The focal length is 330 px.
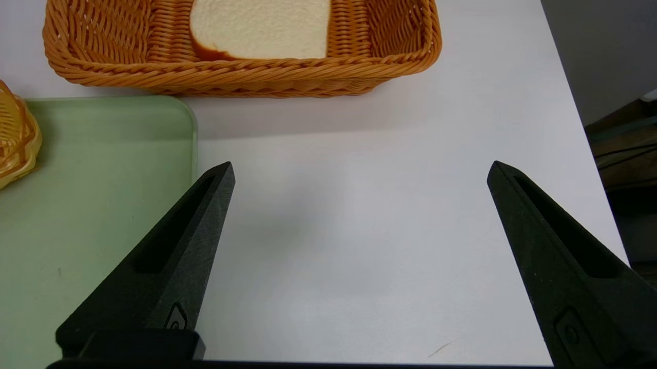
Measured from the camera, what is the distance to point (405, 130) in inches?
13.34

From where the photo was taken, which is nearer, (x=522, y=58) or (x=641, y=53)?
(x=522, y=58)

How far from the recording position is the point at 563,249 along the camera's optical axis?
77 millimetres

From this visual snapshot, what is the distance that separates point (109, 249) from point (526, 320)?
365 millimetres

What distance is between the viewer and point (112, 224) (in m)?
0.283

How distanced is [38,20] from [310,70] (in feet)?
1.001

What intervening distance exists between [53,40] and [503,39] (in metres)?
0.435

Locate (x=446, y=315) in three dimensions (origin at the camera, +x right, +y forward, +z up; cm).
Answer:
(10.0, 28.7, -11.2)

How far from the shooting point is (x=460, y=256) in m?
0.305

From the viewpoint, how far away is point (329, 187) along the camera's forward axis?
31.3 cm

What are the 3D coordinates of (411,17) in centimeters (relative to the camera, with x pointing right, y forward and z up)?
(6.9, 28.6, 14.6)

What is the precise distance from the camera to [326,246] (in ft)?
0.970

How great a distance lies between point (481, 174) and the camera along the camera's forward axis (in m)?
0.333

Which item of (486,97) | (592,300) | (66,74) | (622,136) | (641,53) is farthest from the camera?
(622,136)

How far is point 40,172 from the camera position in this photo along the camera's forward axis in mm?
290

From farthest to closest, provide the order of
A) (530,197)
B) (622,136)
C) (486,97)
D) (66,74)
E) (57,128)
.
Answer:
(622,136)
(486,97)
(57,128)
(66,74)
(530,197)

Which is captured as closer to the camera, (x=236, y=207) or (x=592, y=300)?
(x=592, y=300)

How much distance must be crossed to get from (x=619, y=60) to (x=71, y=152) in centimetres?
82.6

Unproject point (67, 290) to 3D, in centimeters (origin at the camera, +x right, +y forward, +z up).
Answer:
(-21.1, 26.4, -8.3)

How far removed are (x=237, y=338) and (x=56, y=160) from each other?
0.741 feet

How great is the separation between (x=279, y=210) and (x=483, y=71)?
274 millimetres

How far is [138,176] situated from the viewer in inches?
11.70

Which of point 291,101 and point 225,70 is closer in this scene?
point 225,70
